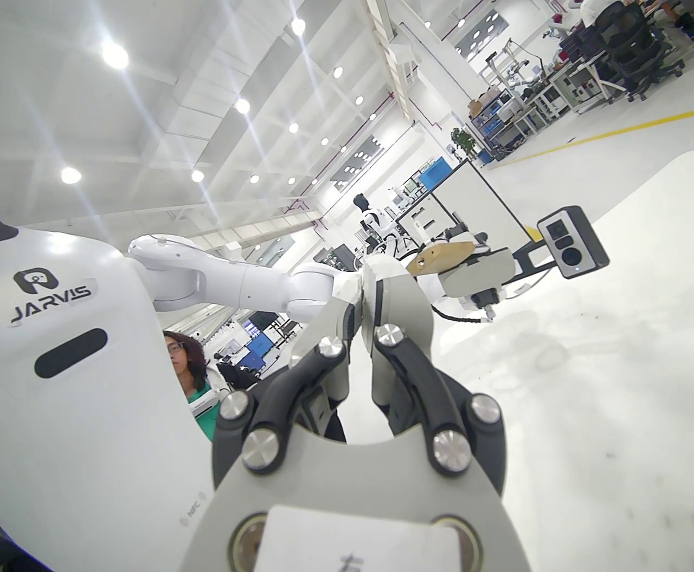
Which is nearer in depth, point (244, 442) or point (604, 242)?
point (244, 442)

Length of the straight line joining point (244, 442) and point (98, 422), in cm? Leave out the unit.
31.9

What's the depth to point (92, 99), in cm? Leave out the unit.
235.4

